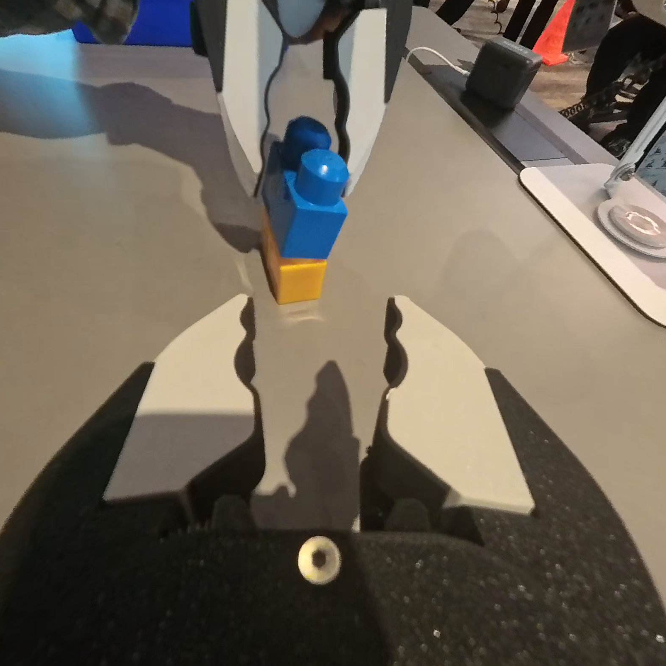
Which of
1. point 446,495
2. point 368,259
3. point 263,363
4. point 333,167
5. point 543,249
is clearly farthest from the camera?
point 543,249

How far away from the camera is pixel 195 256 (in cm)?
25.6

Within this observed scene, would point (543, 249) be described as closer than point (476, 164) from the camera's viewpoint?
Yes

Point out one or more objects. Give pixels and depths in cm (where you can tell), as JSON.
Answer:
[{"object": "grey table", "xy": [47, 269], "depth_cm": 22.8}, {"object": "small black box", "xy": [501, 71], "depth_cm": 45.5}, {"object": "blue two-stud block", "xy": [307, 216], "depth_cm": 18.4}, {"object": "yellow block", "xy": [299, 280], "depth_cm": 22.9}, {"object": "orange cone", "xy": [554, 31]}]

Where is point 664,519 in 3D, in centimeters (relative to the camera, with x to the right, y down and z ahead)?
(19.4, 10.9, 21.1)

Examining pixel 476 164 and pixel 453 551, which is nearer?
pixel 453 551

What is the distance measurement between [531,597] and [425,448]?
0.090ft

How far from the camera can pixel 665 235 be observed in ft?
1.15

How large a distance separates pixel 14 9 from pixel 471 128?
1.486 feet

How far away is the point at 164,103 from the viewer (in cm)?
35.8

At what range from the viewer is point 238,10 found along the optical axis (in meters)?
0.15

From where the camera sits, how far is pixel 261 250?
0.27 meters

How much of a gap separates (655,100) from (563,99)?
0.96 metres

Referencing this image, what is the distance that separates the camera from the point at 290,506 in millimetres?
180

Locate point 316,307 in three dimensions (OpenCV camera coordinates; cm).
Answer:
(-1.2, -1.9, 24.9)

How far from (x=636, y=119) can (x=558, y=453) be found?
266.0cm

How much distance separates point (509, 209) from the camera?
1.166 feet

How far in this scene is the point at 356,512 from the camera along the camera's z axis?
7.25 inches
